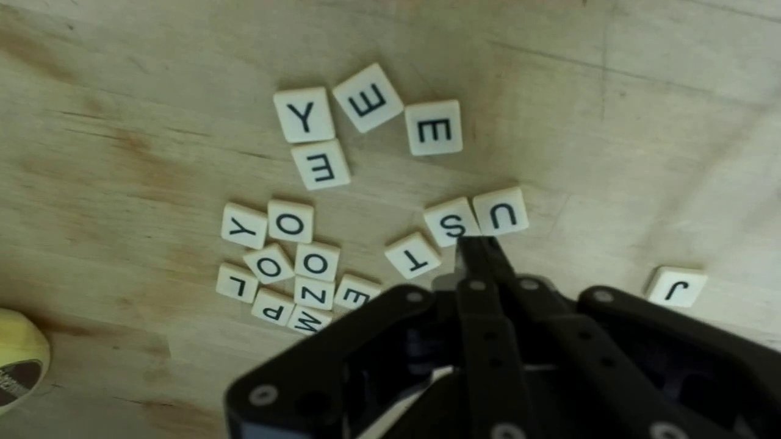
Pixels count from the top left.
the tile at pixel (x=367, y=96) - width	1.9 centimetres
